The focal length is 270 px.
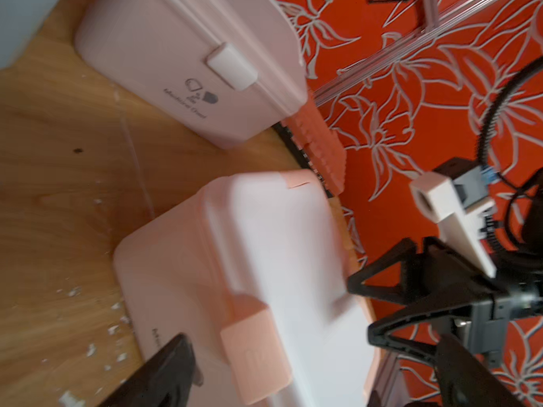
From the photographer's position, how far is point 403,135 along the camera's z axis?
0.706 meters

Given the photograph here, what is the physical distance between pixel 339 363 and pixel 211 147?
1.039 feet

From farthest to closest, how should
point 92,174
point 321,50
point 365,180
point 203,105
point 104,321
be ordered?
point 365,180 → point 321,50 → point 203,105 → point 92,174 → point 104,321

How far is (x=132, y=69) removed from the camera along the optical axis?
0.308 m

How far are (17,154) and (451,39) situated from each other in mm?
864

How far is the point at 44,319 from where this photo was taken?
223mm

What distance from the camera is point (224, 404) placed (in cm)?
19.8

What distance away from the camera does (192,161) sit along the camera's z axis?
0.376 m

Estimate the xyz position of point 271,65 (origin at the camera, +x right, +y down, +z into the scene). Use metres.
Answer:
(0.003, -0.146, 0.301)

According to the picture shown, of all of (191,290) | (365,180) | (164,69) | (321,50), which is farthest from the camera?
(365,180)

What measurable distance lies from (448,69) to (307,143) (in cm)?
45.1

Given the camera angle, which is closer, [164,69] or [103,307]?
[103,307]

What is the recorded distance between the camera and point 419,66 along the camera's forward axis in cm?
68.2

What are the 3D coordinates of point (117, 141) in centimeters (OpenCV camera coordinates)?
(-15.6, -6.2, 30.7)

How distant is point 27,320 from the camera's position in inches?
8.51

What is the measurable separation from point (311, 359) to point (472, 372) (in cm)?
13.3

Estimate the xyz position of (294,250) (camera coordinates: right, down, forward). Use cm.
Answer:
(2.0, 3.5, 21.4)

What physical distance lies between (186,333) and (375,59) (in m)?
0.802

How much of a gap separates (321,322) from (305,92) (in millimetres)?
265

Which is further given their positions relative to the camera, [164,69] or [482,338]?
[164,69]

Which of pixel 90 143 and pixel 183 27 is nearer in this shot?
pixel 183 27

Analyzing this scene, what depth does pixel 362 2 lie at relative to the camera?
560 millimetres

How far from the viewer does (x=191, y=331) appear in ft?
0.681
